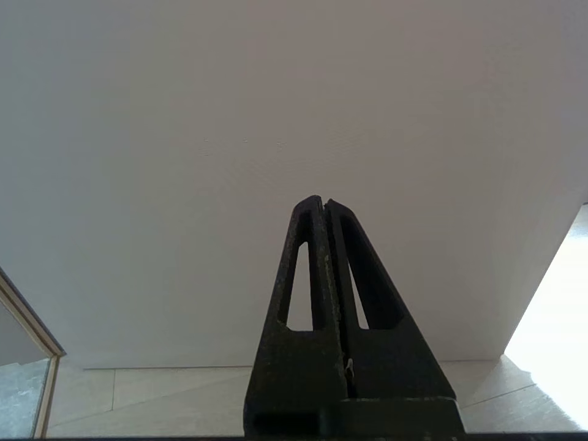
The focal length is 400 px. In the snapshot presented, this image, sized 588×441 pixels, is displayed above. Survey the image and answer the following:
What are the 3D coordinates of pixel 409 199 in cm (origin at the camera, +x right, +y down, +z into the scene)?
(16.8, -2.8, 57.9)

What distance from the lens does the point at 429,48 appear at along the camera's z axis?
0.443m

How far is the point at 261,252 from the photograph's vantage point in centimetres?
64.2

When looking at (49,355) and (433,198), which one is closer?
(433,198)

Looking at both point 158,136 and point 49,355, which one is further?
point 49,355

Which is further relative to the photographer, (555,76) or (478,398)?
(478,398)

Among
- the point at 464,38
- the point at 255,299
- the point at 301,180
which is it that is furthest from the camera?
the point at 255,299

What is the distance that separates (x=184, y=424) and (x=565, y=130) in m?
0.823

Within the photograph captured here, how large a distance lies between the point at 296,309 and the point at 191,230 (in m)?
0.232

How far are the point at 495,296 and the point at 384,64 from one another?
49.0cm

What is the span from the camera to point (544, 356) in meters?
0.880

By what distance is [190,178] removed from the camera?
549mm

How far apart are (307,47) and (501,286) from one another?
0.538 meters

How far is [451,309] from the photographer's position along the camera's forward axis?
0.743 metres

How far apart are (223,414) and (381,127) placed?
0.646 m

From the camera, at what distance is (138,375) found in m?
0.865

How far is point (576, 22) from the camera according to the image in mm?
428

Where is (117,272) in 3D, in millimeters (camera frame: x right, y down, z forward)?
(-299, 90, 668)

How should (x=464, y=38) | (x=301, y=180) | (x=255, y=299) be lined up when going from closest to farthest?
(x=464, y=38) < (x=301, y=180) < (x=255, y=299)

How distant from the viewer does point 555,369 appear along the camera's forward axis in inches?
33.67

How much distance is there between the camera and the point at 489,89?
0.474m

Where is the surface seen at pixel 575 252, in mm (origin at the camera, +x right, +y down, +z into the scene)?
(779, 90, 1096)

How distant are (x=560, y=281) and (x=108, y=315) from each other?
1.085 meters
